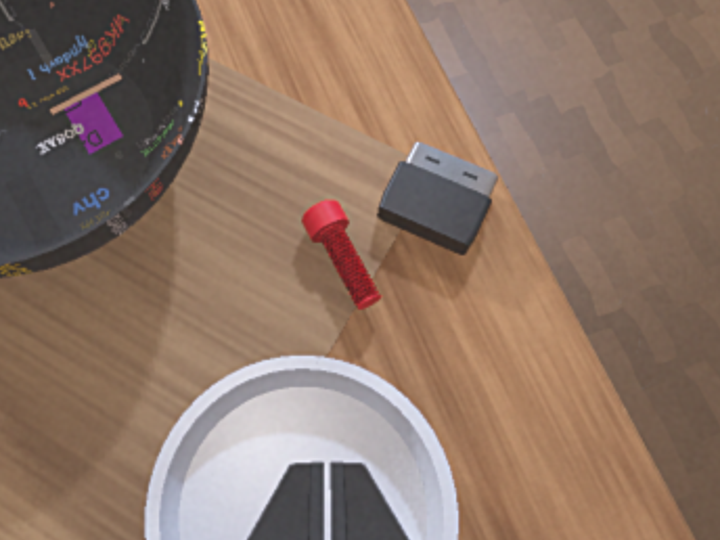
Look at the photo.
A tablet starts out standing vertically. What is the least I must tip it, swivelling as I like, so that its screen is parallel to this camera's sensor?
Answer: 70°
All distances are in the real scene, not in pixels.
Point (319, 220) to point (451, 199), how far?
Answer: 4.8 centimeters
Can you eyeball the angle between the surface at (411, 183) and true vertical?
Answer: 90°
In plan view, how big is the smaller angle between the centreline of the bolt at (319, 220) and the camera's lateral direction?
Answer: 62°
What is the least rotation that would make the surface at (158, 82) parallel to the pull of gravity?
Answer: 45°
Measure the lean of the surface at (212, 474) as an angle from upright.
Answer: 90°
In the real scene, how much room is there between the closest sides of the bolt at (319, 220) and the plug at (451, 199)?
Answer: 1.1 centimeters
